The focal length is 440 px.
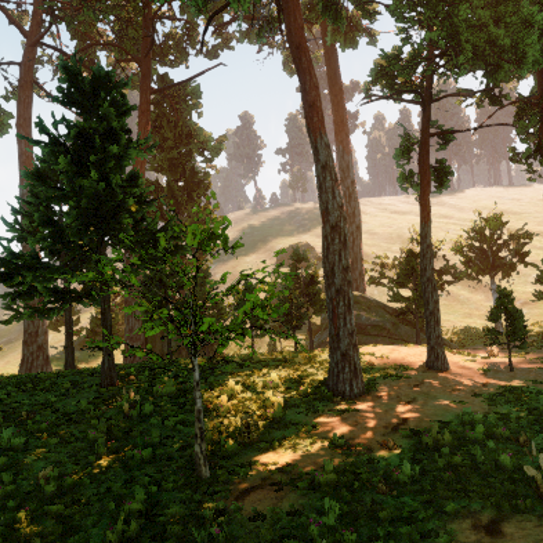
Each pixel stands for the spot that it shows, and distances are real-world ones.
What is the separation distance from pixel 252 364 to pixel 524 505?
11677 mm

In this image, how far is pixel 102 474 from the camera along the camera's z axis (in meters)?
9.20

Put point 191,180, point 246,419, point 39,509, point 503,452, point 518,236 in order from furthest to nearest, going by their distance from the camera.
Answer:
point 191,180 > point 518,236 > point 246,419 > point 503,452 > point 39,509

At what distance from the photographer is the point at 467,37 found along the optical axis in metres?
16.4

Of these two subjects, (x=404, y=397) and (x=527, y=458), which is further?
(x=404, y=397)

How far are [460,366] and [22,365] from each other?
26590mm

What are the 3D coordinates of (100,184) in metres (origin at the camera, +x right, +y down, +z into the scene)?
(-4.88, -2.44, 12.95)

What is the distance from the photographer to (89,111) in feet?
53.9

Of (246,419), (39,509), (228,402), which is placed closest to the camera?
(39,509)

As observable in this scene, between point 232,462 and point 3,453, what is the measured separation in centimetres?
521

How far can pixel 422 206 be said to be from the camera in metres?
19.1

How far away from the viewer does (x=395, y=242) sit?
197 ft

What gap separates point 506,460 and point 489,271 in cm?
2927

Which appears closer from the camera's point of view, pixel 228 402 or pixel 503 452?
pixel 503 452

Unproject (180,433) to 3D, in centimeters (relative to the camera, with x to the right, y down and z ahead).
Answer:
(-234, 421, 1127)

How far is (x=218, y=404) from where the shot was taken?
12.3m

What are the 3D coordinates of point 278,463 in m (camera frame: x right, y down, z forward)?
(0.16, 4.22, 9.43)

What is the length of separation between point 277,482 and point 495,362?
16728 mm

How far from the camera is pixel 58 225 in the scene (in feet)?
52.3

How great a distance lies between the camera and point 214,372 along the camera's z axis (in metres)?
16.4

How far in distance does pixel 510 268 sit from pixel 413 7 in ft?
71.3

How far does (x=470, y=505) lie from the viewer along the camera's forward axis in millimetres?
7129

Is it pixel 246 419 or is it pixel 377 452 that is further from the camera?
pixel 246 419
